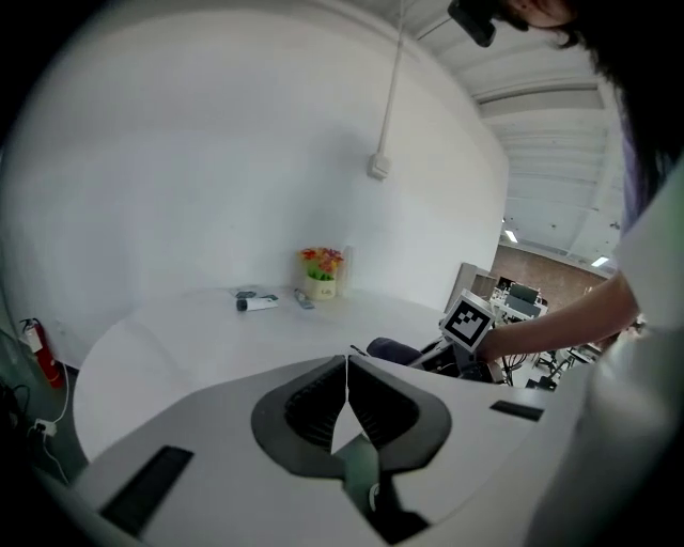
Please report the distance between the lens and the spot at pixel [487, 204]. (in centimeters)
The spot at pixel [487, 204] sits about 117.1 cm away.
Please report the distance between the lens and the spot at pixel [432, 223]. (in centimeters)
The spot at pixel [432, 223] sits about 88.4 cm away.
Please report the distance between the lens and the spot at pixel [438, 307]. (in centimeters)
The spot at pixel [438, 307] sits about 120.5 cm away.
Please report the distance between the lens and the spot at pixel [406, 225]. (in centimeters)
The spot at pixel [406, 225] sits about 80.3 cm away.
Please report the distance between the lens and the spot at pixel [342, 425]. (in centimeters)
The spot at pixel [342, 425] sits about 19.0 cm away.
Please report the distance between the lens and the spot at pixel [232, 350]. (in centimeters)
The spot at pixel [232, 350] sits about 27.0 cm away.
